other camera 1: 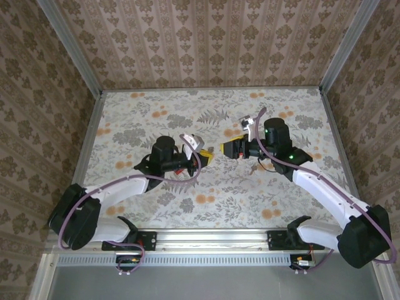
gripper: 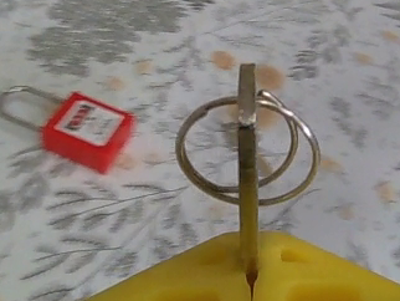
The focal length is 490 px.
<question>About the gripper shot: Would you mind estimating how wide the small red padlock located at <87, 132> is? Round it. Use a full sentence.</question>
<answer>The span of the small red padlock located at <87, 132> from edge to edge is 4 cm.</answer>
